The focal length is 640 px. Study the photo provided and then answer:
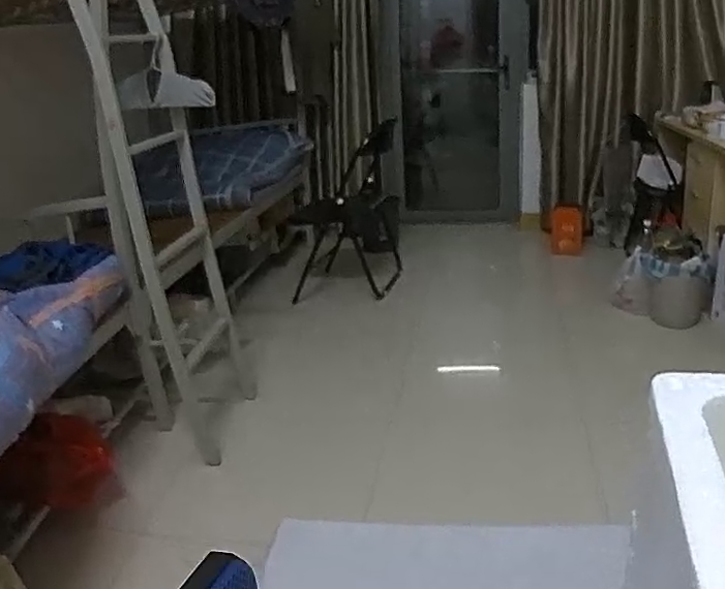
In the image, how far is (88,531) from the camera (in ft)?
4.999

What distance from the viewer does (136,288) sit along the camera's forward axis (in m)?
1.786

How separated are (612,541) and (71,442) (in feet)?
4.989

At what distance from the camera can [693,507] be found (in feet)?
0.547

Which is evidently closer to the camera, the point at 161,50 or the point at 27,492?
the point at 27,492

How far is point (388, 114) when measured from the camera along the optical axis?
371.5 cm

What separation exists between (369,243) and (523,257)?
0.796 meters

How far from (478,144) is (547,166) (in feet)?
1.544

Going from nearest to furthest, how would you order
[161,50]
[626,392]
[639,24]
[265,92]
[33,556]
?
[33,556]
[161,50]
[626,392]
[639,24]
[265,92]

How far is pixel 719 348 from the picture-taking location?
6.839 feet

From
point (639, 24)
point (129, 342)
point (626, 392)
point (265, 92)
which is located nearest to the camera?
point (626, 392)

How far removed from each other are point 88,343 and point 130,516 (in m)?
0.467

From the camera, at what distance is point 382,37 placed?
3.530 meters

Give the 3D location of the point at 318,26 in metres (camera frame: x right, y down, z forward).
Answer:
(-0.298, -1.434, 3.221)

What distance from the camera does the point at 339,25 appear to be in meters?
3.423

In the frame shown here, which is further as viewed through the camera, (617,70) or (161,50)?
(617,70)

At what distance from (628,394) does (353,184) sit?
1.972m

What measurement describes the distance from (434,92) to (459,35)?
0.375 metres

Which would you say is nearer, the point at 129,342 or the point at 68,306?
the point at 68,306

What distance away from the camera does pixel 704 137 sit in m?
2.272

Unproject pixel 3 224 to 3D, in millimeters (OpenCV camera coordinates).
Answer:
(-1219, -261, 1888)

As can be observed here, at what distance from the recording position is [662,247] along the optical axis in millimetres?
2290

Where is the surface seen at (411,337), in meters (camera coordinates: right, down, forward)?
(0.186, 0.164, 2.435)
